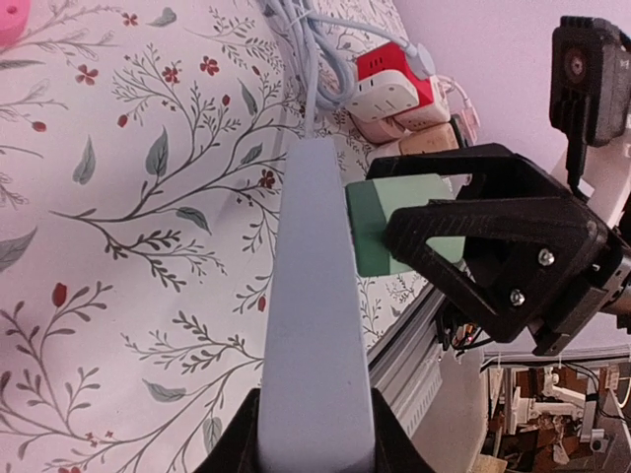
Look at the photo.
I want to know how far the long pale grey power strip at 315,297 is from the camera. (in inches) 3.8
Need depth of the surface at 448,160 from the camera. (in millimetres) 149
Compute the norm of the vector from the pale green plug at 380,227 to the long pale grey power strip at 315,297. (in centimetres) 4.3
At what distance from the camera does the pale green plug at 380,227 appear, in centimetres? 12.4
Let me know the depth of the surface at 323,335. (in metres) 0.086
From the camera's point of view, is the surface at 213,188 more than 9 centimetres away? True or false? true
